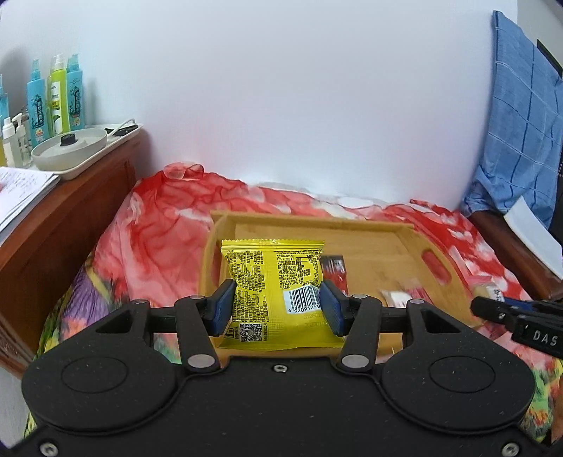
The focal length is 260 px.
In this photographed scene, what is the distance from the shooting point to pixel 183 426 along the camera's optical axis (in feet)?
0.124

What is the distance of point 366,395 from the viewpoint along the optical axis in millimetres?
48

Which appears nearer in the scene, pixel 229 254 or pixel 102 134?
pixel 229 254

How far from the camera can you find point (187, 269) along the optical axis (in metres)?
0.335

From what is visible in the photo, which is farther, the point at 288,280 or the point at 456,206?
the point at 456,206

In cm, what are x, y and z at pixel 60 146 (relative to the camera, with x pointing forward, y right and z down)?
(34.7, -41.0, -14.2)

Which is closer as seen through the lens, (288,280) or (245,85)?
(288,280)

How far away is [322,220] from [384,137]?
34.3 centimetres

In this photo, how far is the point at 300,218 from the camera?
0.444m

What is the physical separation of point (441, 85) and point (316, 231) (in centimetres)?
54.5

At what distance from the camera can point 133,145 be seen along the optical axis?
494 millimetres

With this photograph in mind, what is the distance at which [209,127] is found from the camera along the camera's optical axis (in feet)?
1.953

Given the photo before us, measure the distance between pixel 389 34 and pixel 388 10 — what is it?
0.068 metres

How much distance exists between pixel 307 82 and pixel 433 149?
0.407 m

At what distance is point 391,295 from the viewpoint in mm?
309

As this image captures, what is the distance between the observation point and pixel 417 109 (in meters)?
0.581

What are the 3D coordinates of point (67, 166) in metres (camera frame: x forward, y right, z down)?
(0.321, -0.350, -0.091)

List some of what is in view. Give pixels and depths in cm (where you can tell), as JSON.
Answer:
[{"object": "blue checked cloth", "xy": [521, 123]}, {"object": "brown wooden cabinet", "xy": [60, 218], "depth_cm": 27.4}, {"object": "yellow snack packet", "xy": [271, 281], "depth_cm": 15.9}, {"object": "wooden tray", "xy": [387, 243], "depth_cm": 44.6}]
